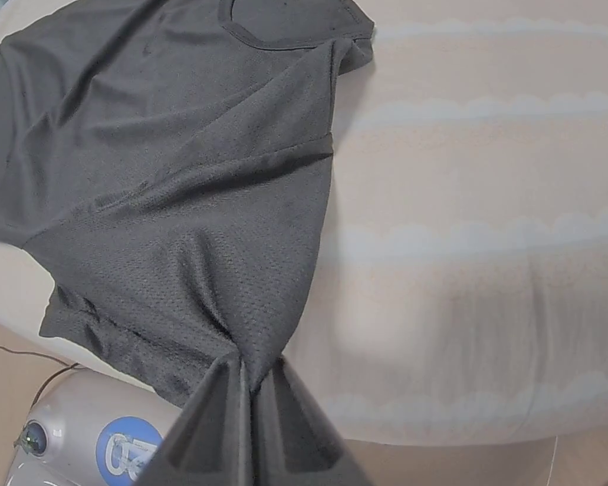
the spot at <75, 304> depth estimate: 14.0 cm
Euclidean the spot at <314, 360>–the spot at <211, 218>: 8.0 cm
depth separation the spot at <211, 218> to the spot at <372, 22>: 4.7 cm
the spot at <314, 360> observed depth: 13.5 cm
the spot at <16, 239> depth (from camera): 16.8 cm
